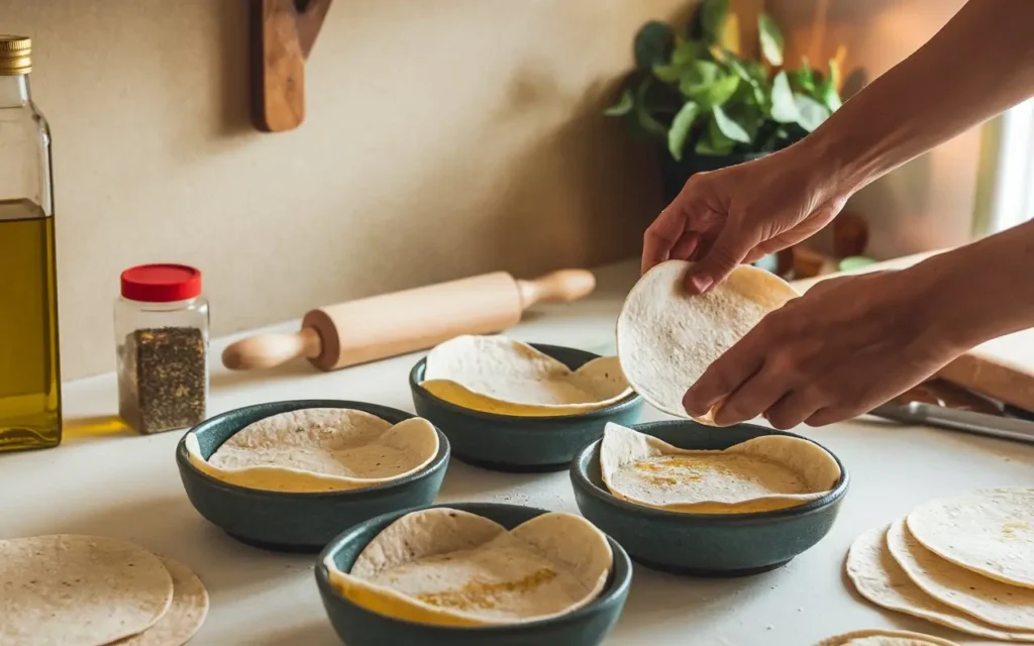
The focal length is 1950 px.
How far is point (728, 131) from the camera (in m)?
1.555
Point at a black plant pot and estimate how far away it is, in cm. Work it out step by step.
Position in the image: (692, 167)
Opposite edges: (660, 177), (767, 153)
Span in the image = sqrt((767 - 660)**2 + (177 - 153)**2) = 110 px
Physical span ~ 9.0 cm
Depth = focal length * physical span / span in the image = 1950 * 9.0 / 110 = 159.5 cm
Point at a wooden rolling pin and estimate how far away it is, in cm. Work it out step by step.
Position in the image: (408, 318)
Opposite edges: (222, 361), (595, 278)
Span in the image = sqrt((595 - 222)**2 + (361 - 278)**2) = 382 px
Physical span ~ 28.1 cm
Depth = focal length * physical span / span in the image = 1950 * 28.1 / 382 = 143.4 cm
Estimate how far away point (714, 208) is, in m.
1.241
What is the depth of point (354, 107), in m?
1.498
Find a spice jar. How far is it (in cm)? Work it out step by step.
Position in the image: (163, 347)
Opposite edges: (161, 264), (163, 430)
Span in the image = sqrt((163 - 161)**2 + (430 - 264)**2) = 166 px
Physical span ~ 10.9 cm
Depth = focal length * physical span / span in the image = 1950 * 10.9 / 166 = 128.0 cm
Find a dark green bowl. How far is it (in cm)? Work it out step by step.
Position in the image: (458, 636)
Opposite edges: (321, 589), (622, 605)
Span in the image = sqrt((622 - 321)**2 + (605 - 589)**2) = 301 px
Physical span ~ 15.4 cm
Depth = focal length * physical span / span in the image = 1950 * 15.4 / 301 = 99.8 cm
